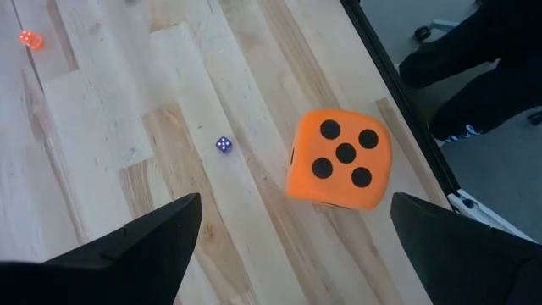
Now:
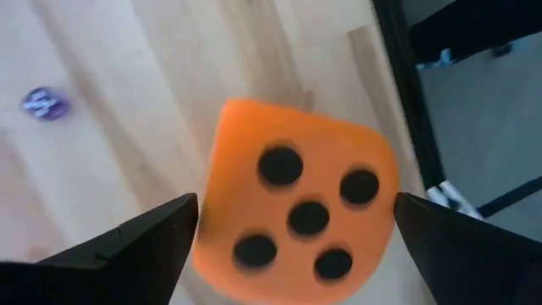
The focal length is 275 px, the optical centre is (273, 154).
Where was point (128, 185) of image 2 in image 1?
[257, 189]
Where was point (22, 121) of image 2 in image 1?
[209, 155]
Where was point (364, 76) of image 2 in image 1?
[388, 125]
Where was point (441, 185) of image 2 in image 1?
[457, 191]
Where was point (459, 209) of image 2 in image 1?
[474, 206]
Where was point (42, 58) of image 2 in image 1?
[221, 125]
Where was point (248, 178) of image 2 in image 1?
[334, 157]
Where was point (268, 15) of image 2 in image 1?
[329, 97]
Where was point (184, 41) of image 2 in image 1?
[287, 112]
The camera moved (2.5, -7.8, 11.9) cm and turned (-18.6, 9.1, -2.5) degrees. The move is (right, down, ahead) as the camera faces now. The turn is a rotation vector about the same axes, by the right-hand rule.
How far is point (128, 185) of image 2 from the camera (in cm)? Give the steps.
Match in image 1: (257, 189)
Lens distortion: small
Corrected for the turn = (257, 189) rotated by (18.6, -9.1, 2.5) degrees = (212, 97)
Parallax in y = 97 - 185 = -88 px
Pixels from centre = 97 - 154 = -57 px
Depth = (focal length * move down - pixels from centre * move ahead) / parallax = (275 * (-7.8) - (-57) * 11.9) / (-88) = (-2145 - (-678.3)) / (-88) = -1466.7 / (-88) = 16.7 cm
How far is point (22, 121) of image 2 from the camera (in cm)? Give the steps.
Match in image 1: (209, 155)
Lens distortion: small
Corrected for the turn = (209, 155) rotated by (18.6, -9.1, 2.5) degrees = (157, 56)
Parallax in x = 157 - 22 = 135 px
Pixels from centre = 157 - 273 = -116 px
Depth = (focal length * move right - pixels from centre * move ahead) / parallax = (275 * 2.5 - (-116) * 11.9) / 135 = (687.5 - (-1380.4)) / 135 = 2067.9 / 135 = 15.3 cm
